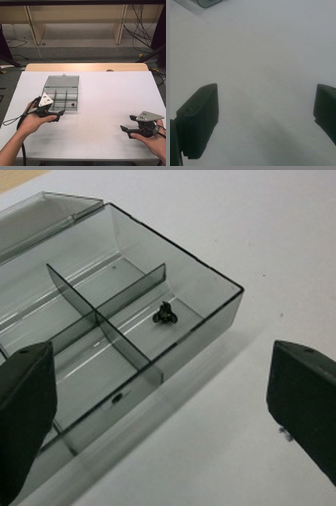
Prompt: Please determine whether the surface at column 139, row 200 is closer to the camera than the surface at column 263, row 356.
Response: no

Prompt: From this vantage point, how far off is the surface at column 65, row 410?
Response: approximately 17.4 centimetres

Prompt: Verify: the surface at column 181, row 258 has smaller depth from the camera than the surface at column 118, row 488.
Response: no

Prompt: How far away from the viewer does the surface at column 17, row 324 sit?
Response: approximately 20.8 centimetres

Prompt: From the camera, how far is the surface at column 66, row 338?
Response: approximately 18.8 centimetres

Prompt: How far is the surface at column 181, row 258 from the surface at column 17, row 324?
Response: approximately 12.4 centimetres

